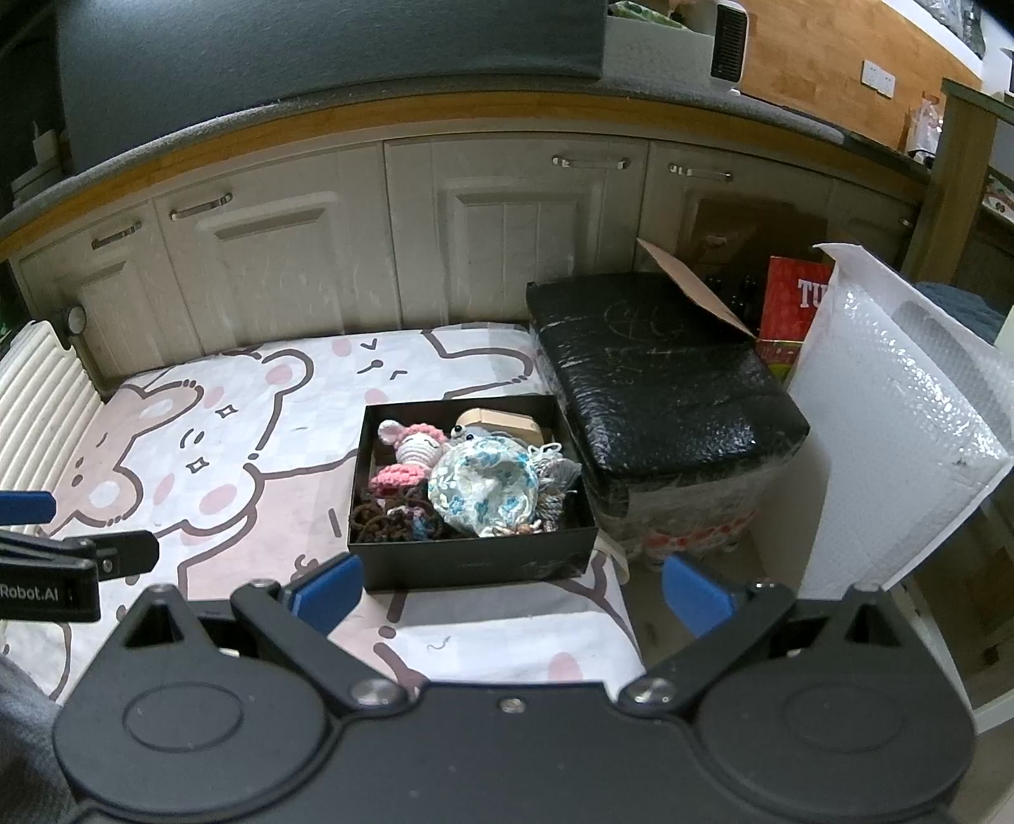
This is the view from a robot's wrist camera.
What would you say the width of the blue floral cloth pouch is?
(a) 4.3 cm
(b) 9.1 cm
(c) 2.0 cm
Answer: (b)
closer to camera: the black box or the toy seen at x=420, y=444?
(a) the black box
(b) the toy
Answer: (a)
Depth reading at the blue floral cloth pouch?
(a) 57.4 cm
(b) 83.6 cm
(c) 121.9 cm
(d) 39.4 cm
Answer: (d)
